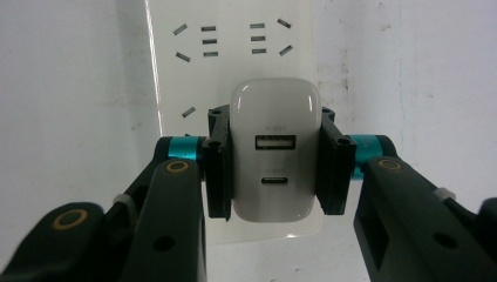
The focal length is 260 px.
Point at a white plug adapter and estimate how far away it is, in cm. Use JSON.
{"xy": [274, 108], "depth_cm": 8.5}
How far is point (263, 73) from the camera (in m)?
0.135
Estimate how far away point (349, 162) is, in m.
0.076
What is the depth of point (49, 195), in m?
0.164
